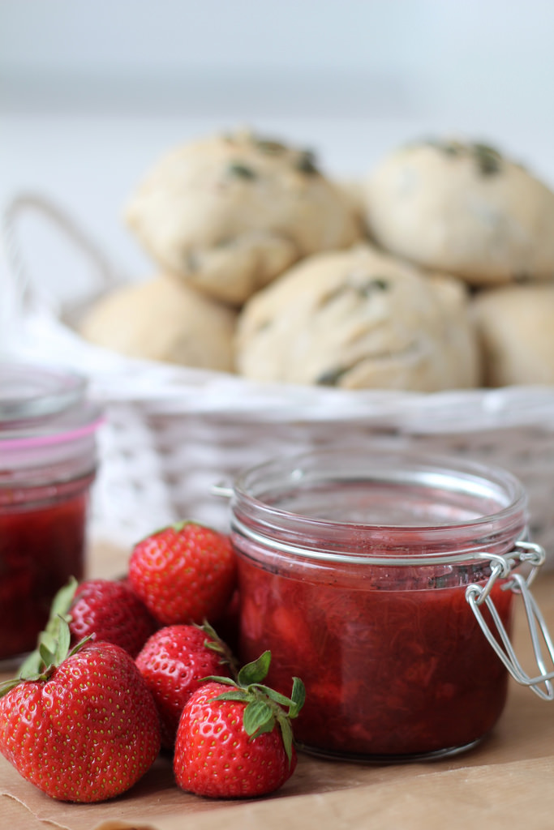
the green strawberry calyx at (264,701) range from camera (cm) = 37.0
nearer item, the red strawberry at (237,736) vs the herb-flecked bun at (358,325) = red strawberry
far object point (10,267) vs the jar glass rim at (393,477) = point (10,267)
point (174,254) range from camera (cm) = 57.7
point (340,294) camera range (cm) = 54.5
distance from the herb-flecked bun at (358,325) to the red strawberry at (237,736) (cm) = 21.0
